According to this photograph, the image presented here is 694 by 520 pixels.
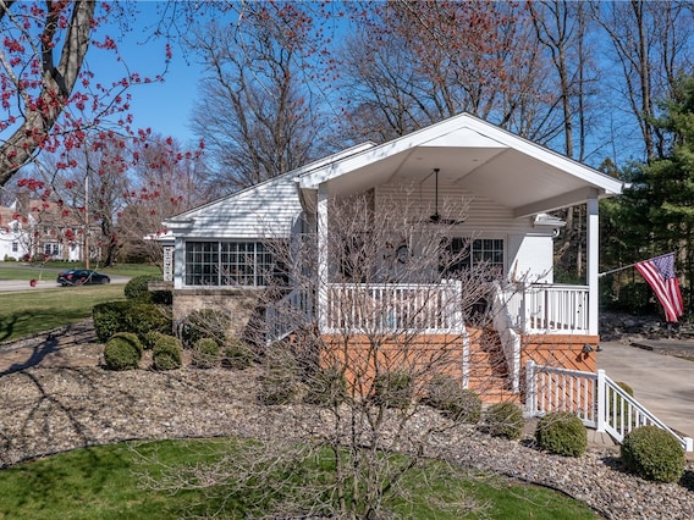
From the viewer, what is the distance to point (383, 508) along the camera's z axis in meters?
3.70

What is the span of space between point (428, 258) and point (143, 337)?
30.2 feet

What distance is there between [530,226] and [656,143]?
13.6 meters

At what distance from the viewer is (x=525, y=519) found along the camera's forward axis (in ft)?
15.0

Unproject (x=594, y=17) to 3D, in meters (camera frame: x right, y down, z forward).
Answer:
(11.34, -11.11, 23.69)

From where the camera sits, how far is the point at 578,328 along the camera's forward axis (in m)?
8.62

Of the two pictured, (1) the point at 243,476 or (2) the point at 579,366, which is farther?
(2) the point at 579,366

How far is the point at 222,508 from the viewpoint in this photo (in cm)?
442

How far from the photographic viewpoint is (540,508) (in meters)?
4.83

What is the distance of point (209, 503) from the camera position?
4625mm

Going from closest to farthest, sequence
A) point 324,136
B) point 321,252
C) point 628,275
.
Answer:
point 321,252 < point 628,275 < point 324,136

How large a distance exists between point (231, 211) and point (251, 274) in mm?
1742

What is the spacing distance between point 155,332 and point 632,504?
363 inches

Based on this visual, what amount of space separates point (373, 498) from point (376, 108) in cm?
2420

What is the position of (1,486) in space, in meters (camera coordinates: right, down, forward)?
(-3.30, 2.17, 5.00)

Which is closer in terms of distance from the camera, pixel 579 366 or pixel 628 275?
pixel 579 366

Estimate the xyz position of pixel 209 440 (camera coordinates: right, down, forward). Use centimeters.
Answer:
(-164, 215, 622)

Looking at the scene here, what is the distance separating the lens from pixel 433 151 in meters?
9.12

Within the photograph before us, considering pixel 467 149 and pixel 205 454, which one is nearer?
pixel 205 454

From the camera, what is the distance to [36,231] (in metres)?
5.52

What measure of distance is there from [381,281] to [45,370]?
7272mm

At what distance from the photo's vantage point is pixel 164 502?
4.75 meters

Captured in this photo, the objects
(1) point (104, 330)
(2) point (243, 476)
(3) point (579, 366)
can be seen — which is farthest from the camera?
(1) point (104, 330)
